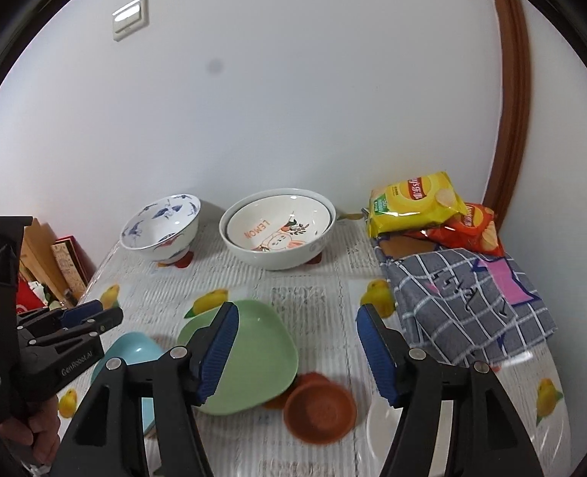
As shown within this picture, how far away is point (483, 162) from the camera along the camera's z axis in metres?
0.413

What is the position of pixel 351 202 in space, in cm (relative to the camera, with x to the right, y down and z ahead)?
(12.6, -8.0, 49.7)

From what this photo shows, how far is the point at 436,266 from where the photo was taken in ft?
0.976

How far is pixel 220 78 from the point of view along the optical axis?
346 mm

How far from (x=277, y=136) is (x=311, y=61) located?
0.162 meters

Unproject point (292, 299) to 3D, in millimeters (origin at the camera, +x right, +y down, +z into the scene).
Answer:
(-2, 89, 334)

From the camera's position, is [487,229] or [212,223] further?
[212,223]

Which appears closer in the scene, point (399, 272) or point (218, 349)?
point (218, 349)

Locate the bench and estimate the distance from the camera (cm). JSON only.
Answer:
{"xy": [316, 293], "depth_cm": 33.8}

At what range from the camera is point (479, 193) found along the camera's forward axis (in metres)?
0.463

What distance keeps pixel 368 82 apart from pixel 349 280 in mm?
358

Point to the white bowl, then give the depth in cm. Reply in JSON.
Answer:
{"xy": [277, 229], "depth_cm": 45.7}

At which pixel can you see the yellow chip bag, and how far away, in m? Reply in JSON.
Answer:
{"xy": [415, 207], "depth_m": 0.360}

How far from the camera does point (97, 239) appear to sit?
0.554 m

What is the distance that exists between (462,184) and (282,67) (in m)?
0.479

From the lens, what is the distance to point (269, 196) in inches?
18.59

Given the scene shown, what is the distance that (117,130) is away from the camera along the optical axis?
0.381 m

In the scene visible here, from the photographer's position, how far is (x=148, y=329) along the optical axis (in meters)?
0.298

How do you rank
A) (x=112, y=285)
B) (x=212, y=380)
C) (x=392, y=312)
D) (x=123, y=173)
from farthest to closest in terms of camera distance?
(x=123, y=173) > (x=112, y=285) > (x=392, y=312) > (x=212, y=380)

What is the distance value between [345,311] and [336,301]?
0.84 inches
